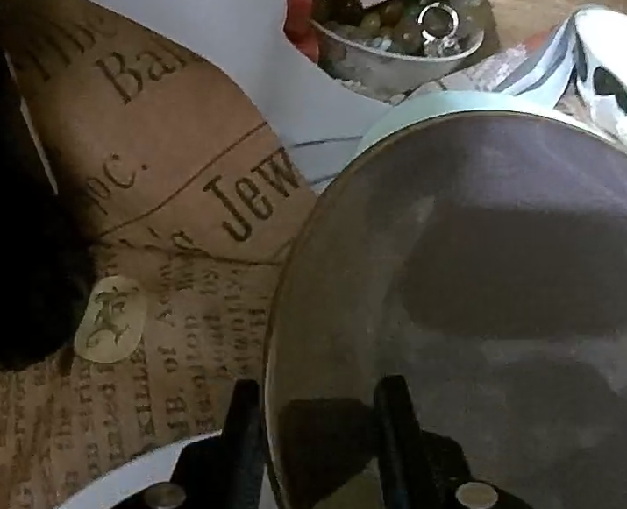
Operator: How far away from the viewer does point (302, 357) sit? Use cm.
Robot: It's 12.5 cm away.
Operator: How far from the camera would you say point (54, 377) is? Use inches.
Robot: Looks like 6.6 in.
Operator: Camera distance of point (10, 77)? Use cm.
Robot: 12.0 cm.
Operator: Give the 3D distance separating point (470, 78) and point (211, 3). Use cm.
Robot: Straight line: 15.4 cm.
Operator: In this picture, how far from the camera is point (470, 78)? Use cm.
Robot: 26.5 cm from the camera.
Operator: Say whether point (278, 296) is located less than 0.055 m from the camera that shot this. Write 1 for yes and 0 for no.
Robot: 0
